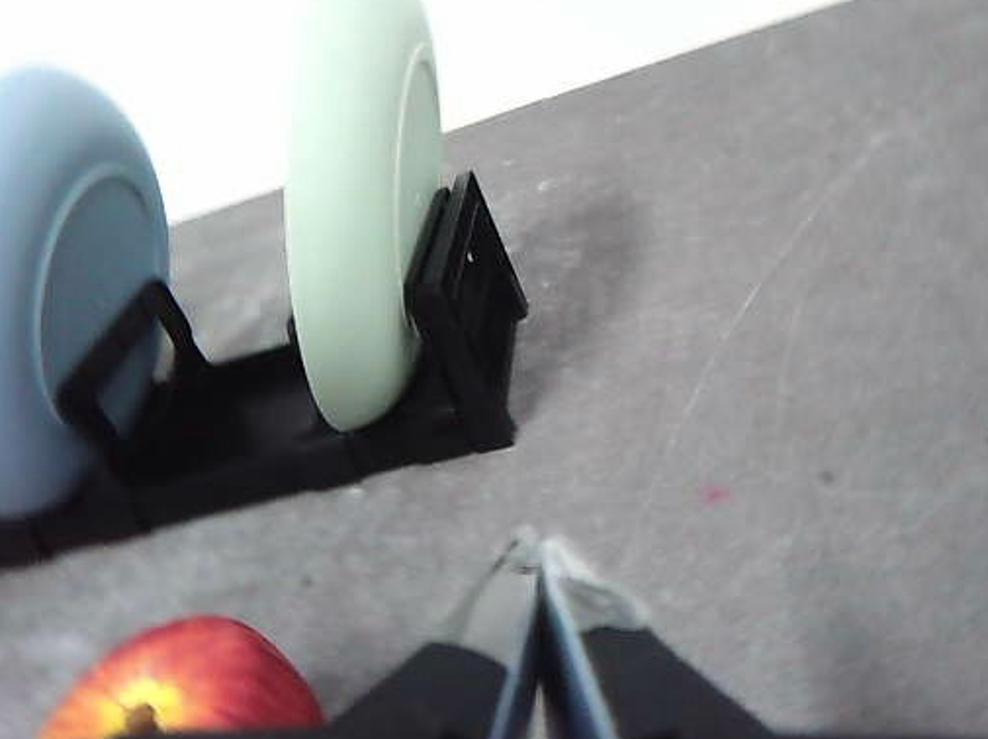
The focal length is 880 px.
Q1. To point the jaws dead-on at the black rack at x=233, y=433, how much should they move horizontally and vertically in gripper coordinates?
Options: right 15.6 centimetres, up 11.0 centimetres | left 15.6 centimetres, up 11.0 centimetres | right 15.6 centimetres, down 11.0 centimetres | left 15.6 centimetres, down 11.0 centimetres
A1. left 15.6 centimetres, down 11.0 centimetres

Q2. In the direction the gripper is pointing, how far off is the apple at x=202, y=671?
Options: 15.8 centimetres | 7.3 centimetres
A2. 7.3 centimetres

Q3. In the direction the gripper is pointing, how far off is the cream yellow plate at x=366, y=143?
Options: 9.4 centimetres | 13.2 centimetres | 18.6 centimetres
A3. 18.6 centimetres

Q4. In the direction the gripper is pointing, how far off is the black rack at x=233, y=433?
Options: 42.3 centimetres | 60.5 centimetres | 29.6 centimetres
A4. 29.6 centimetres

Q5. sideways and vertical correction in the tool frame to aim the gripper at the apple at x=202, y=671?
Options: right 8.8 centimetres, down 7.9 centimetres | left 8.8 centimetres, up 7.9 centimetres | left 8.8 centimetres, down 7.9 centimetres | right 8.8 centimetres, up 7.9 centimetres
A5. left 8.8 centimetres, down 7.9 centimetres

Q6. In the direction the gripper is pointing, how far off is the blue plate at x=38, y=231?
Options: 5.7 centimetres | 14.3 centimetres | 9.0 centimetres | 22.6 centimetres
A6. 22.6 centimetres

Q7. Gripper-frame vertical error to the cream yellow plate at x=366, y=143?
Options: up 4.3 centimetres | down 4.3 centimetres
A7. up 4.3 centimetres

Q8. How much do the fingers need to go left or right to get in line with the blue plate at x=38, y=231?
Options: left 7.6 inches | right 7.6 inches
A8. left 7.6 inches

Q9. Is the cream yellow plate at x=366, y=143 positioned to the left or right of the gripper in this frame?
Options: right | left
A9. left

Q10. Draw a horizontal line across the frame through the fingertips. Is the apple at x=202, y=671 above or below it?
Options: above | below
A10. below

